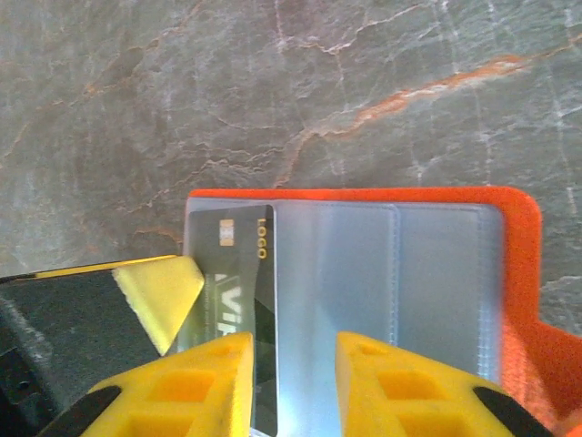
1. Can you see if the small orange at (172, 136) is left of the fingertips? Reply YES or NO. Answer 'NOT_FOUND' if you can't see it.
NOT_FOUND
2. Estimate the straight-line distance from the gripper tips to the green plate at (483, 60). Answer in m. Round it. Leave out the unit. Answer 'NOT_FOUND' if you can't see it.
NOT_FOUND
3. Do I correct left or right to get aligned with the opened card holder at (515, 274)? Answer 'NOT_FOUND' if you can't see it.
right
